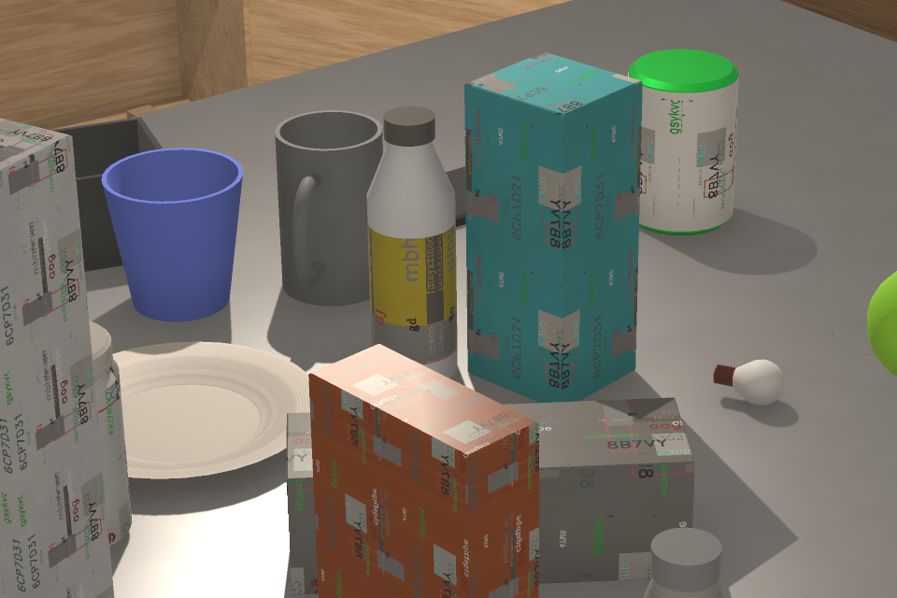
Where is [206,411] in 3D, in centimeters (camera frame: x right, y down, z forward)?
(-14.1, 6.6, 136.3)

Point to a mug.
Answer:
(326, 204)

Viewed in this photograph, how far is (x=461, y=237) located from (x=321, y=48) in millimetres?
805

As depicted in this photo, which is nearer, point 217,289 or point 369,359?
point 369,359

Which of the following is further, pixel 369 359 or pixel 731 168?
pixel 731 168

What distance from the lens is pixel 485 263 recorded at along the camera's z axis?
1.365 m

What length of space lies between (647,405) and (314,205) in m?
0.323

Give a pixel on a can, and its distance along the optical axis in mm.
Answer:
(687, 140), 1548 mm

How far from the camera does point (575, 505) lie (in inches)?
46.50

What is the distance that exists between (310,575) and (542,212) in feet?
0.854

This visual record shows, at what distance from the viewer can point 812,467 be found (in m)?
1.303

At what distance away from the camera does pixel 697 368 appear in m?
1.411

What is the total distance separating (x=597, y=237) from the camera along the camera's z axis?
133.9 cm

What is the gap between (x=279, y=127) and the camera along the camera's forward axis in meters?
1.482

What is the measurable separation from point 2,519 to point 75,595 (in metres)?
0.063

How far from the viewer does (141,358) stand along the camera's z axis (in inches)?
55.32

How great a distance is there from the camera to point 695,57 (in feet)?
5.179

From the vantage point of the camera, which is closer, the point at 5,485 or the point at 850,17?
the point at 5,485

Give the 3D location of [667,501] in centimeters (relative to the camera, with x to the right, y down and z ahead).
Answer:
(11.1, 10.3, 118.3)
